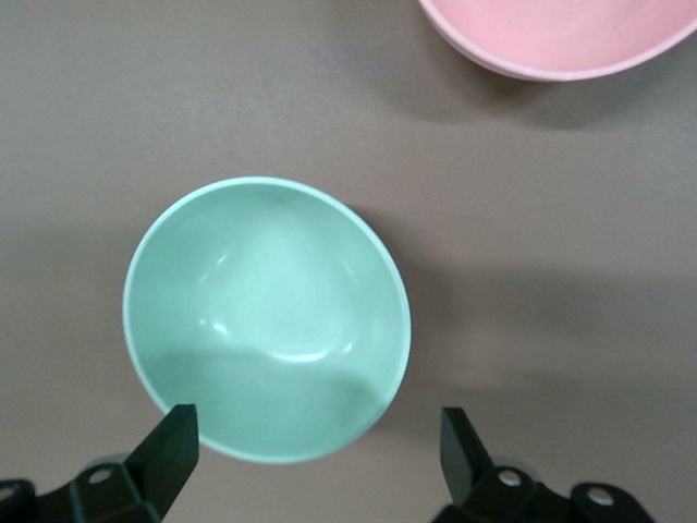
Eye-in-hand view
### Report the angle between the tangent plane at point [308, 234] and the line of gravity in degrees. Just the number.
58

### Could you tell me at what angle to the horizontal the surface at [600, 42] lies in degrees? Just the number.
49

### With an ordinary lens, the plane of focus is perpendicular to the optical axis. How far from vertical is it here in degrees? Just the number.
79

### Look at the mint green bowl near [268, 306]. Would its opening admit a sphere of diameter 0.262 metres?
no

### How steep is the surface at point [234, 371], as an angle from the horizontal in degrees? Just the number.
52

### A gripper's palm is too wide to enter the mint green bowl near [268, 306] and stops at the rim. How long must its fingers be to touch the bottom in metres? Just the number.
0.048

